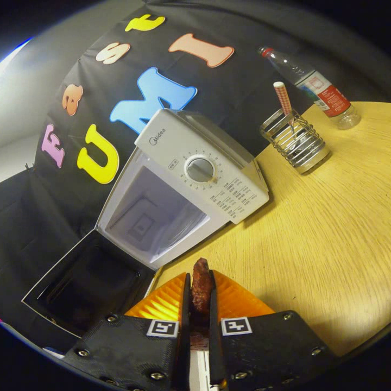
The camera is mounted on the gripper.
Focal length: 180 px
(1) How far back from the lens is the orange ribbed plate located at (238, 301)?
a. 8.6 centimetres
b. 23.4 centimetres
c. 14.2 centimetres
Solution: a
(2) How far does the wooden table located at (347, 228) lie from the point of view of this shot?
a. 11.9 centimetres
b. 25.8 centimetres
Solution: a
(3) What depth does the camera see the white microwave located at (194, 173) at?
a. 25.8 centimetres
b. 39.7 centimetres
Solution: a
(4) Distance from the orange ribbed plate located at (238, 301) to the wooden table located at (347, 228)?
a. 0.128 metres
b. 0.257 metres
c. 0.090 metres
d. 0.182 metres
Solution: a
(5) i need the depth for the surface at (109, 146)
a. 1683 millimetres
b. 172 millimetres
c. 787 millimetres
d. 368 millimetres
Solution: c
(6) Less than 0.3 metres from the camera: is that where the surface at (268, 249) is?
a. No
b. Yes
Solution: b
